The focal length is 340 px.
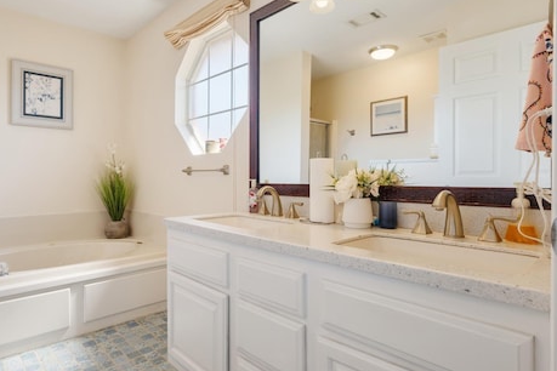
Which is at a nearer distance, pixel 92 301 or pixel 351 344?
pixel 351 344

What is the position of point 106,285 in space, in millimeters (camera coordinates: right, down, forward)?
(-1168, 679, 2189)

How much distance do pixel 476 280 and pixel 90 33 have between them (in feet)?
12.0

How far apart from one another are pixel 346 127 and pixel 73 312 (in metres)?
1.99

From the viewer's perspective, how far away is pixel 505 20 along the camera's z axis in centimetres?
124

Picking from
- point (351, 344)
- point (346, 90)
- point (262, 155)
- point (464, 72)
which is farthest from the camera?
point (262, 155)

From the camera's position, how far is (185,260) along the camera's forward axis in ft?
4.93

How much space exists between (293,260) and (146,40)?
2.88m

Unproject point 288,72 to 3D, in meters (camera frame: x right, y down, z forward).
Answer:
(0.04, -0.61, 1.93)

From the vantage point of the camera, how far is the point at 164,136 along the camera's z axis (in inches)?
114

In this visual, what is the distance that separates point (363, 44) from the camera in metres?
1.60

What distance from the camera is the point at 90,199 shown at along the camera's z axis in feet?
10.4

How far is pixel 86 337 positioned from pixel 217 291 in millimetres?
1360

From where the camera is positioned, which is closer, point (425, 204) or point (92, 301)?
point (425, 204)

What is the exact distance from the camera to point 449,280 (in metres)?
0.74

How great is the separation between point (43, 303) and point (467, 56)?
2443 mm

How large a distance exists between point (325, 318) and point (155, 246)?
88.4 inches

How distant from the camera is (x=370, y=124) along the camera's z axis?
1552 mm

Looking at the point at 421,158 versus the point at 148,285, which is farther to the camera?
the point at 148,285

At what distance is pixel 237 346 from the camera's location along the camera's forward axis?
124cm

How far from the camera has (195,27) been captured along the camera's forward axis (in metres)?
2.46

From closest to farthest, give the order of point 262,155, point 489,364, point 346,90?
point 489,364
point 346,90
point 262,155

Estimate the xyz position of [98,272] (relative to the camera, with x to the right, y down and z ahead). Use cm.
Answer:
(-119, 58, 214)
